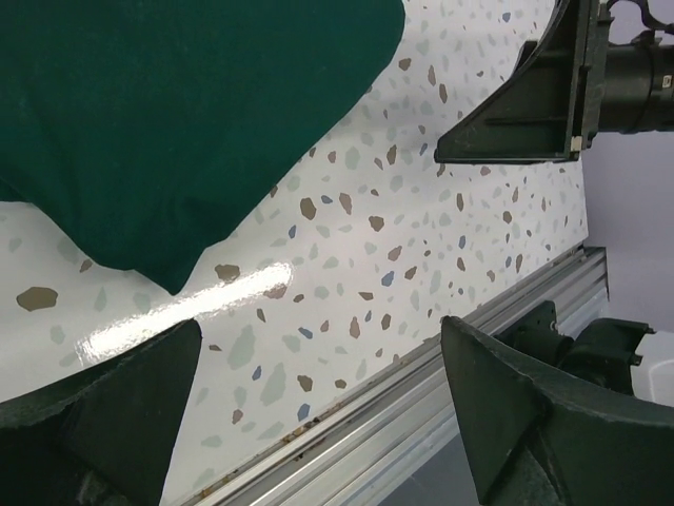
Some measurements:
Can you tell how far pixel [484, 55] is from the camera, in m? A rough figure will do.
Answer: Its depth is about 0.48 m.
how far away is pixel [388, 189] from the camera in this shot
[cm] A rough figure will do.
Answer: The depth is 40 cm.
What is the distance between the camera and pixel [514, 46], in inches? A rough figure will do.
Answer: I'd say 20 in.
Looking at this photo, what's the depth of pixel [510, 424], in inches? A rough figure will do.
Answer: Approximately 4 in.
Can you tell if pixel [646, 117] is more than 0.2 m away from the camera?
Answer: yes
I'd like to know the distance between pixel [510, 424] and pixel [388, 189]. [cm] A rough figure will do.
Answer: I'd say 32 cm.
